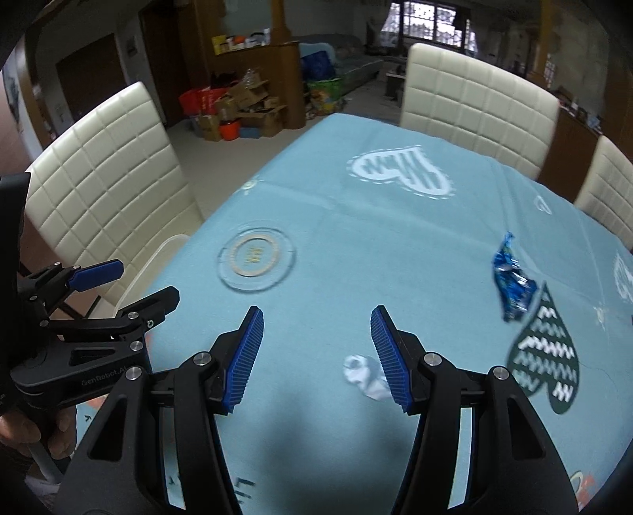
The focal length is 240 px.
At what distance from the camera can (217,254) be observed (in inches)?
10.57

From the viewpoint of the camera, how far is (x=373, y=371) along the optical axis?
18.5 cm

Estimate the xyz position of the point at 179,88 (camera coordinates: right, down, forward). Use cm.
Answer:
(-188.0, -227.3, 239.2)

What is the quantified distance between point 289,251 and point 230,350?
18.9 centimetres

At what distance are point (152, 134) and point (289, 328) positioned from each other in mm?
541

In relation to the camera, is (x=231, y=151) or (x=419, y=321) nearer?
(x=419, y=321)

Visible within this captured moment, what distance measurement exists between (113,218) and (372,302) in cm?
58.1

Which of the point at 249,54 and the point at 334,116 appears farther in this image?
the point at 249,54

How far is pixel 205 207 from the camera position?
1517 millimetres

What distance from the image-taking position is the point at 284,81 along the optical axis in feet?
5.71

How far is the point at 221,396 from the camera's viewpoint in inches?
2.40

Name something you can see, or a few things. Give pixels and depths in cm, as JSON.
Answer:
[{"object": "crumpled white paper ball", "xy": [366, 376], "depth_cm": 18.3}, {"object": "blue foil wrapper", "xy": [512, 283], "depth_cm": 19.9}, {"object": "light blue tablecloth", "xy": [356, 238], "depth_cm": 27.2}]

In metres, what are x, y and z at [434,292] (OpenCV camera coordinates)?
(0.121, 0.039, 0.225)

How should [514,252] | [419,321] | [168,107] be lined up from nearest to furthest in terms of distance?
[419,321]
[514,252]
[168,107]

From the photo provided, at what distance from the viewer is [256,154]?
1.87 meters

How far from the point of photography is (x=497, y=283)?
0.22m

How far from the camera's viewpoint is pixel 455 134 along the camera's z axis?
0.47 meters

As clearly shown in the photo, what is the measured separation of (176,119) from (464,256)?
3856 millimetres
